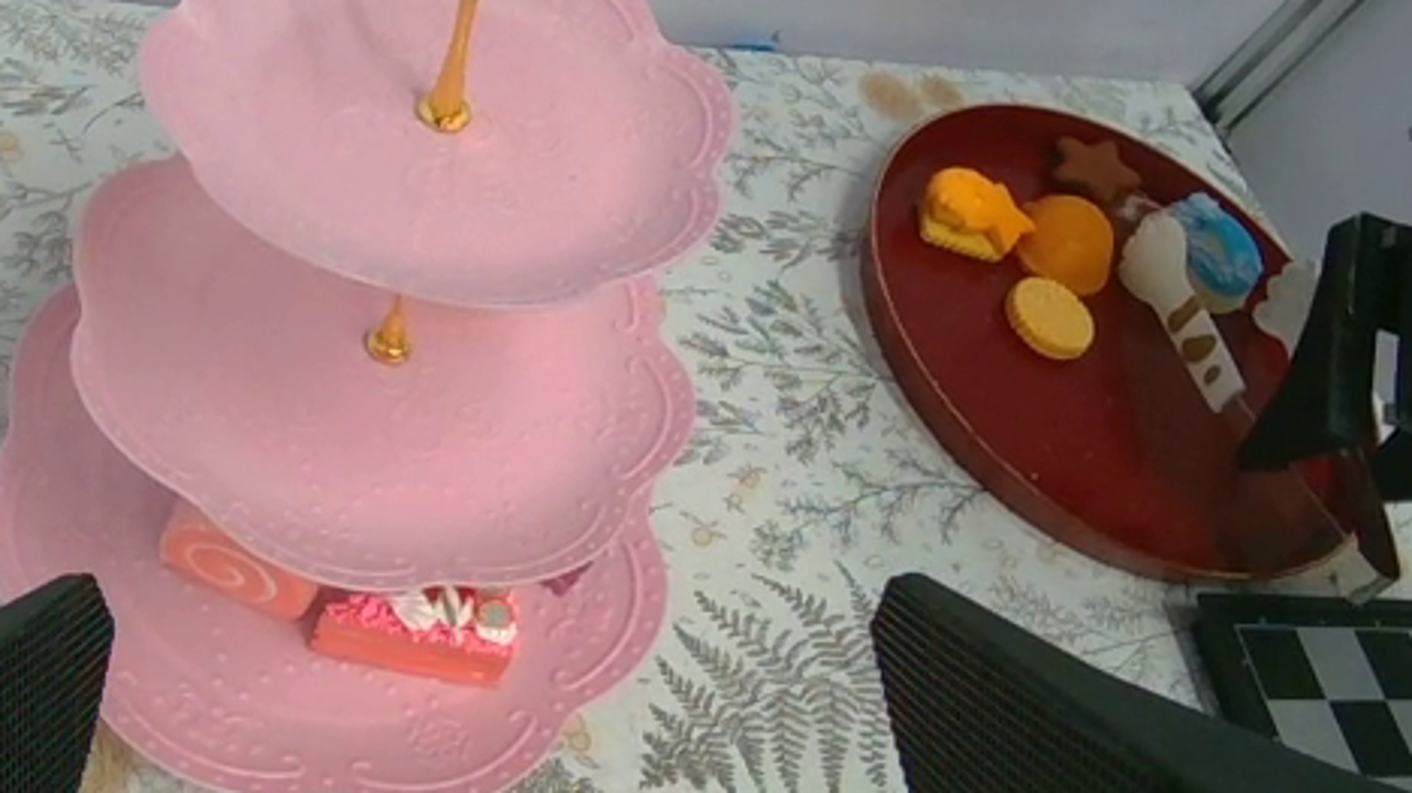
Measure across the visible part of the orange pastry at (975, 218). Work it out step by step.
Real span ≈ 5.7 cm
Opposite edges: (925, 193), (1019, 241)
Apparent span = √((1019 - 925)² + (241 - 193)²) = 106 px
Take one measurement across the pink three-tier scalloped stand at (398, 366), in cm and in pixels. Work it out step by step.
Real span ≈ 19.6 cm
Opposite edges: (77, 281), (683, 443)
Apparent span = √((683 - 77)² + (443 - 281)²) = 627 px
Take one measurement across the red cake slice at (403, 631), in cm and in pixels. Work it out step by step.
Real span ≈ 7.0 cm
Opposite edges: (316, 624), (514, 640)
Apparent span = √((514 - 316)² + (640 - 624)²) = 199 px
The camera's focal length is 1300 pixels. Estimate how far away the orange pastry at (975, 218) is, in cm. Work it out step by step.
Depth = focal length × real span / apparent span = 1300 × 5.7 / 106 = 69.9 cm
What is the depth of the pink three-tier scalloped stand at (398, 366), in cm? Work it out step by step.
Depth = focal length × real span / apparent span = 1300 × 19.6 / 627 = 40.6 cm
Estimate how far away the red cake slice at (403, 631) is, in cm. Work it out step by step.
Depth = focal length × real span / apparent span = 1300 × 7.0 / 199 = 45.7 cm
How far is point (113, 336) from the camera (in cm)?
38.6
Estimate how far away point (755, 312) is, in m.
0.63
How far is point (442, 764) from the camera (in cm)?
45.3
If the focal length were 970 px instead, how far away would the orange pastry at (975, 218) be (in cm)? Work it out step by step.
Depth = focal length × real span / apparent span = 970 × 5.7 / 106 = 52.2 cm
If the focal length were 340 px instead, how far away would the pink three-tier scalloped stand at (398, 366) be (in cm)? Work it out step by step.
Depth = focal length × real span / apparent span = 340 × 19.6 / 627 = 10.6 cm
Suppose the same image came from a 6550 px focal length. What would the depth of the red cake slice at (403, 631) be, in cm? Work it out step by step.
Depth = focal length × real span / apparent span = 6550 × 7.0 / 199 = 230.4 cm
